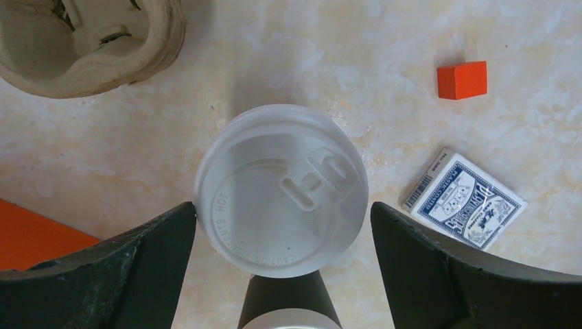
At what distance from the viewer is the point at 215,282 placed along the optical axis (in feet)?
0.949

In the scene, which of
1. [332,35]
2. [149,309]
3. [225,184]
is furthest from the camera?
[332,35]

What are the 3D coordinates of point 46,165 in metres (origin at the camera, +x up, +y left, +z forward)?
(0.001, 0.206, 0.247)

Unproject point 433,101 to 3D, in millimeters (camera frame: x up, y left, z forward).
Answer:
(56, -121, 252)

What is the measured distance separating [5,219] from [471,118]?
400 mm

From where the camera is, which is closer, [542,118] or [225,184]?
[225,184]

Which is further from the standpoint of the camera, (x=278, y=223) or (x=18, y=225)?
(x=18, y=225)

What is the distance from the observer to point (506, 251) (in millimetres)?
300

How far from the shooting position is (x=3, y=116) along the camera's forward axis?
9.20 inches

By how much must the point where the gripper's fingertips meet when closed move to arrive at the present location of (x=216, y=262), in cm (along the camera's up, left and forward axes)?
(-7.2, 6.8, 13.4)

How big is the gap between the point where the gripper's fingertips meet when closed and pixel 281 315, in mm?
80

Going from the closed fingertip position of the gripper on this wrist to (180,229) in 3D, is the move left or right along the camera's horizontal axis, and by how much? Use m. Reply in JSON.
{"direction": "left", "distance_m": 0.042}

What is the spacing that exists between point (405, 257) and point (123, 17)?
216mm

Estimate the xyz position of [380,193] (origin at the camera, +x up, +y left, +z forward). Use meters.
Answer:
(-0.025, -0.082, 0.273)

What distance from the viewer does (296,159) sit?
13.2 centimetres

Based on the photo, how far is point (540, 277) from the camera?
0.061m

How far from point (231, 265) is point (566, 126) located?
335 mm

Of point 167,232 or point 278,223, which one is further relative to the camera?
point 278,223

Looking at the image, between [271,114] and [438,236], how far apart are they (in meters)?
0.083

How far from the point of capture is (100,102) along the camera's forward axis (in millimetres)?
235

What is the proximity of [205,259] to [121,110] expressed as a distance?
0.151 metres

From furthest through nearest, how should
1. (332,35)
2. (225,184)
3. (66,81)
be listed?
1. (332,35)
2. (66,81)
3. (225,184)

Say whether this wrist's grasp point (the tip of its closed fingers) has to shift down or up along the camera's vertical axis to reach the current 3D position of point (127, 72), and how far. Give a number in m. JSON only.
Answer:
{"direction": "up", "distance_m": 0.072}

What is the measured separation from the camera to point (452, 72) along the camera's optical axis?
22.5 centimetres

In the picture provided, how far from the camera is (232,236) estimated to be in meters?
0.146

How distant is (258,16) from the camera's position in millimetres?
225

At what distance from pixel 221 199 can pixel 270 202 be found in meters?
0.023
